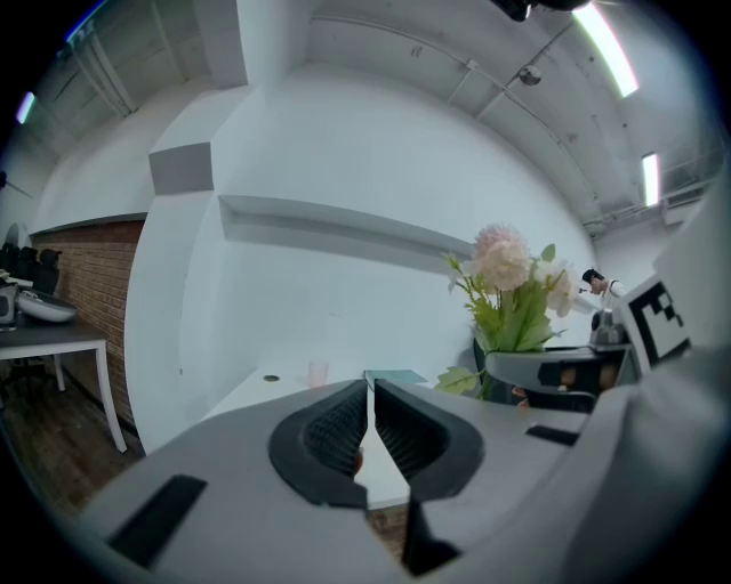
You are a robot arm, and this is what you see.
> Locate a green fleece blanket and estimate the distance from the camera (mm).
no green fleece blanket visible
